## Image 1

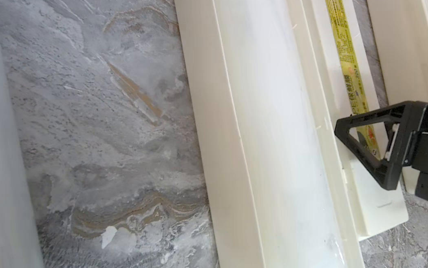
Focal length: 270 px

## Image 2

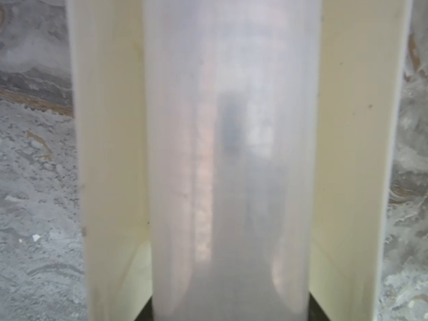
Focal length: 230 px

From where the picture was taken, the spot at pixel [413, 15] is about 0.120 m away.
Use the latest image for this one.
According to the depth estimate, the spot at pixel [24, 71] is 0.114 m from the camera.
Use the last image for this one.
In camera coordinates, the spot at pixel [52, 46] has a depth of 0.113 m.
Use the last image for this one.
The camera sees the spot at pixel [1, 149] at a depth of 0.118 m.
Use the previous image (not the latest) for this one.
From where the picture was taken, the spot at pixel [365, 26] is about 0.361 m away.
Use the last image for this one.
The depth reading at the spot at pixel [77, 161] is 0.121 m.
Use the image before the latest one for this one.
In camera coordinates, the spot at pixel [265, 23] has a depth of 0.188 m.
